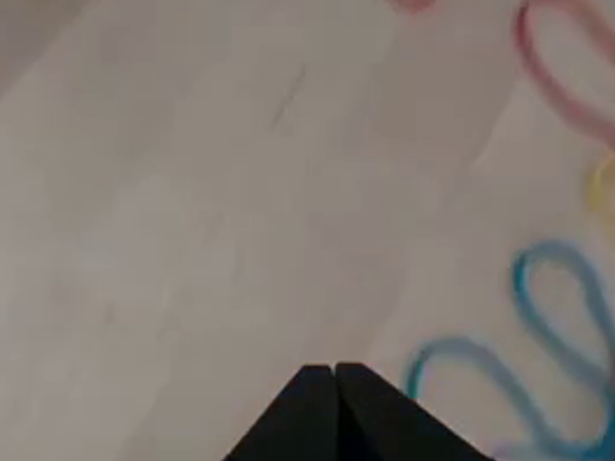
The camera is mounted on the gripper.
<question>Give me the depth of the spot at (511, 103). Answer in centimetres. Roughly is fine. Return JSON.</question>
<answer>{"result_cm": 29}</answer>
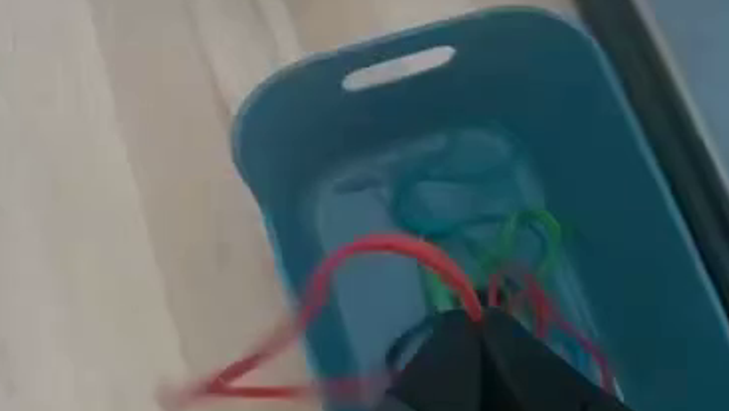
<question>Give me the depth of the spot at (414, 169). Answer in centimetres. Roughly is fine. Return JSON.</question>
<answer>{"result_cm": 30}</answer>
